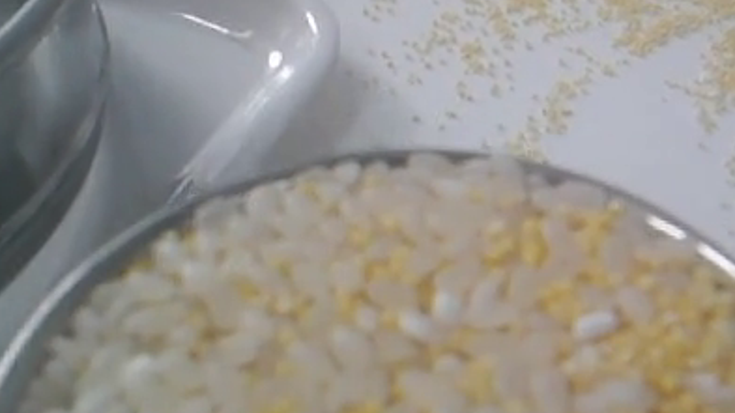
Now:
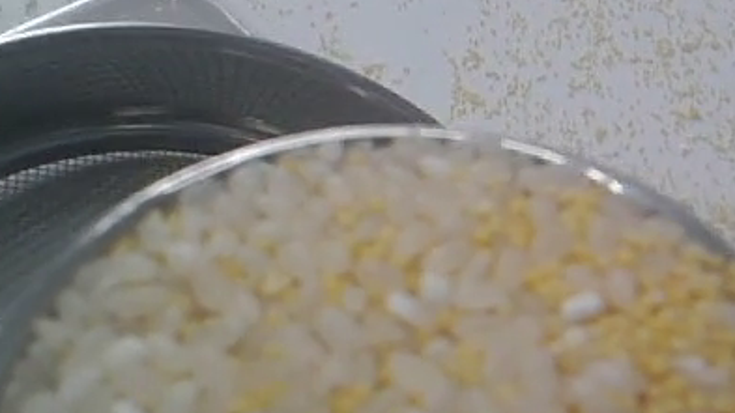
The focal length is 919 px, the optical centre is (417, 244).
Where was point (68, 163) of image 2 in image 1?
out of view
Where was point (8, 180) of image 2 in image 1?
out of view
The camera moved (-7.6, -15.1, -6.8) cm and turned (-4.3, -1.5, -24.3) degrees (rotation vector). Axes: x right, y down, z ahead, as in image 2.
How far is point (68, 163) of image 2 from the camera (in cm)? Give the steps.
Same point in image 1: out of view, so can't triangulate
Depth ~ 28.8 cm
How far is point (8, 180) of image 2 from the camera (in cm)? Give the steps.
Same point in image 1: out of view, so can't triangulate
Depth ~ 27.8 cm
